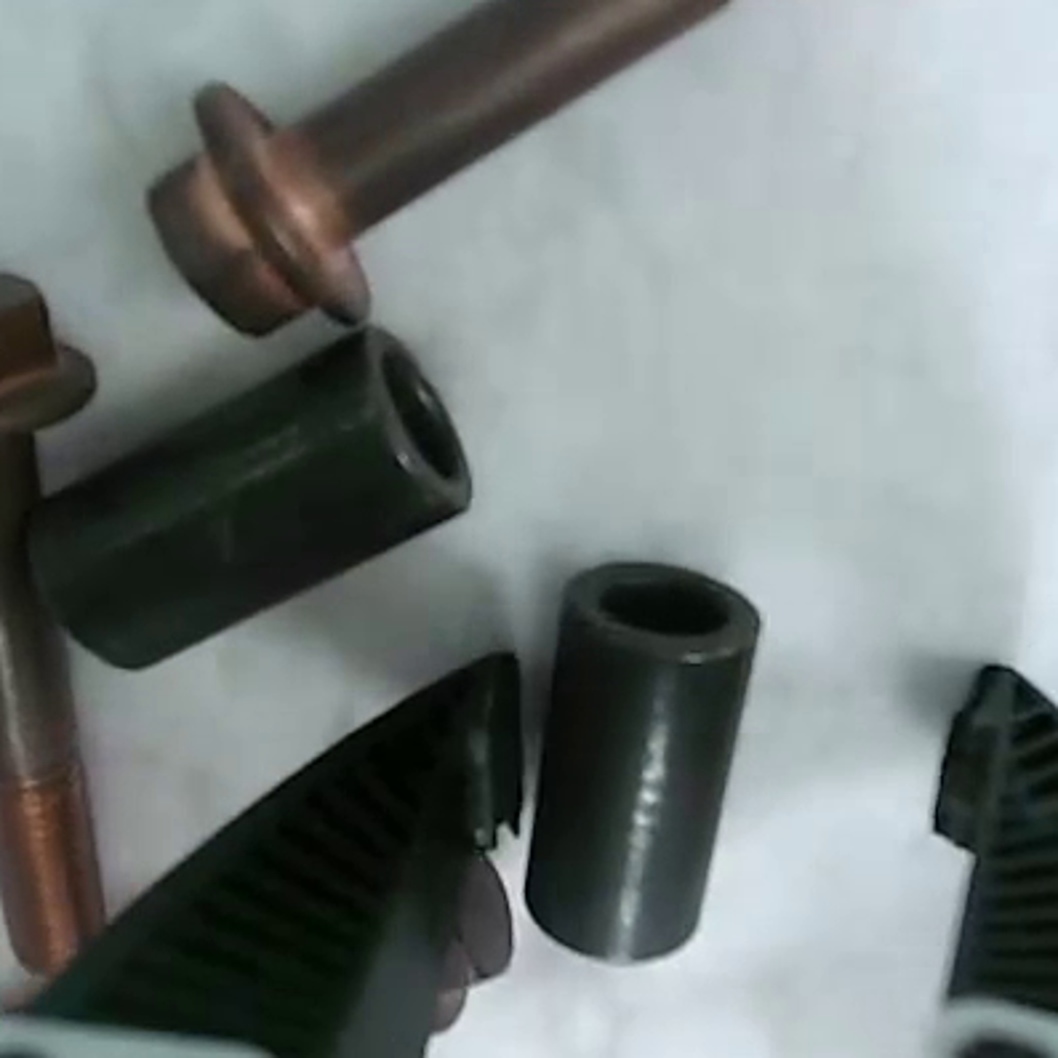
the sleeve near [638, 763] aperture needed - 1.7cm
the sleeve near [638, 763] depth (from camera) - 10.4cm
